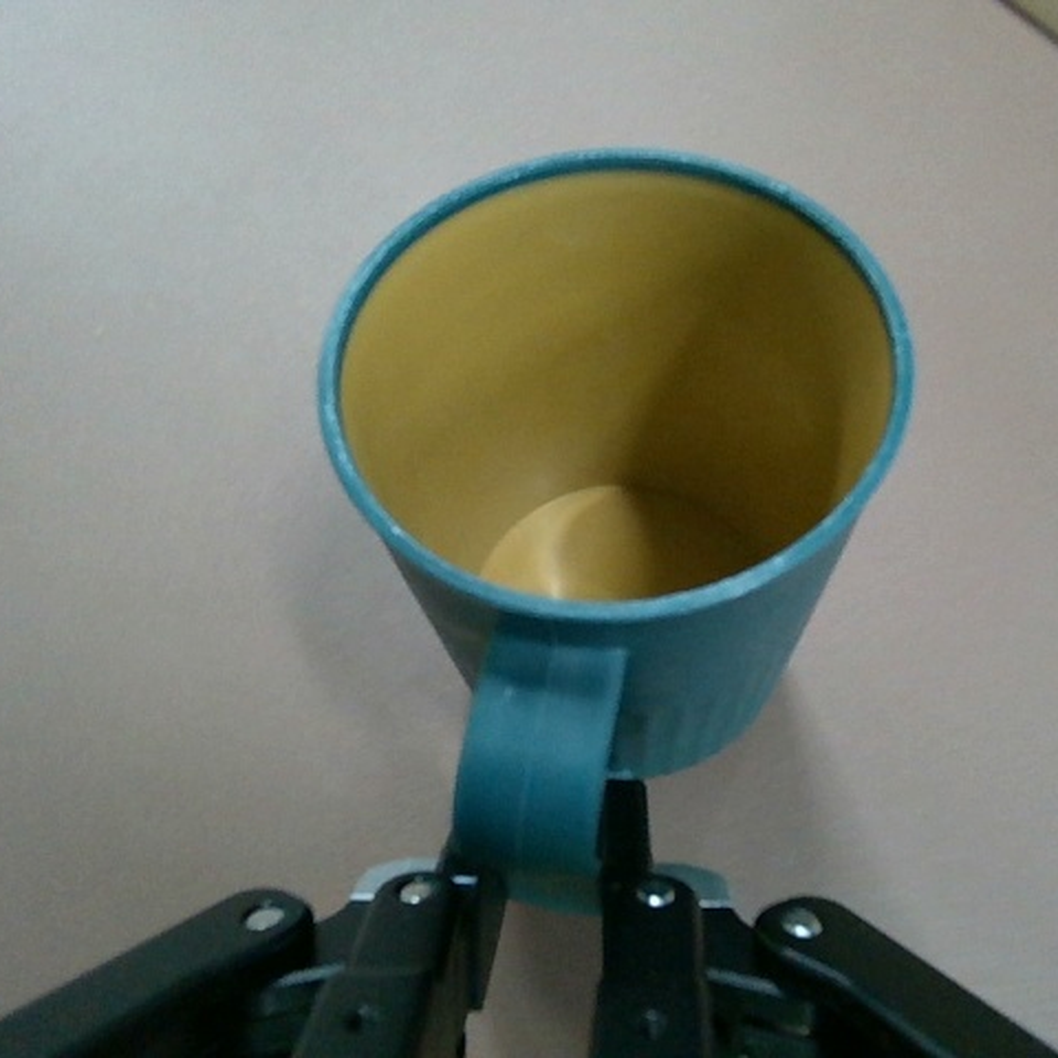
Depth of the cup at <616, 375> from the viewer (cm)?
I'd estimate 17 cm.
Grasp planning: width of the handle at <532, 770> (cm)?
I'd estimate 2 cm.
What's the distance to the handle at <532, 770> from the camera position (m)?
Maybe 0.10 m.
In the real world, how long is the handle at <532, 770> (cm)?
I make the handle at <532, 770> about 3 cm.
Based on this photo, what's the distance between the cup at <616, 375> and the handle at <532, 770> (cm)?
It comes to 9 cm.
